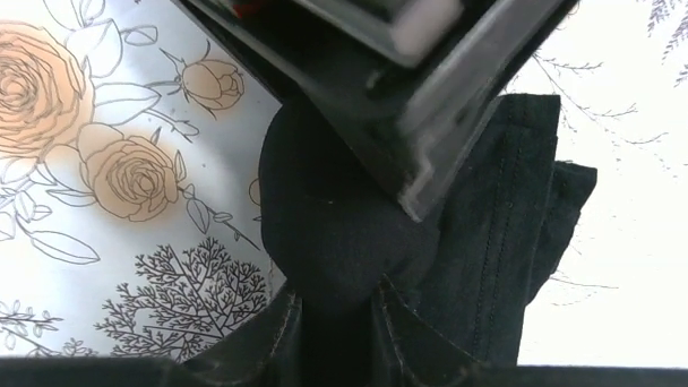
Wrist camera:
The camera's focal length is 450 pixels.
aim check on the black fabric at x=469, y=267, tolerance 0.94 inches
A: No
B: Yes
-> A
